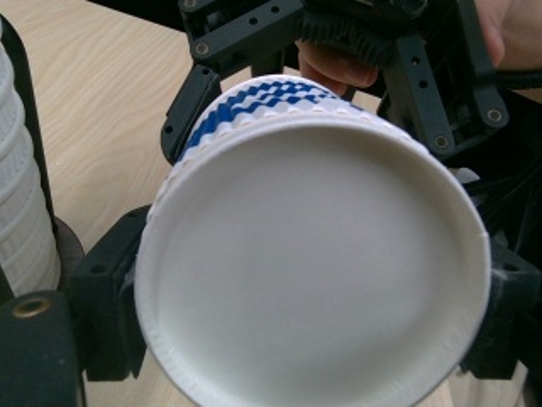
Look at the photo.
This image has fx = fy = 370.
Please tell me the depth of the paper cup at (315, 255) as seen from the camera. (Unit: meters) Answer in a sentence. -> The camera sees the paper cup at (315, 255) at a depth of 0.072 m.
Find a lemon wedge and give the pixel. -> I can't spot any lemon wedge.
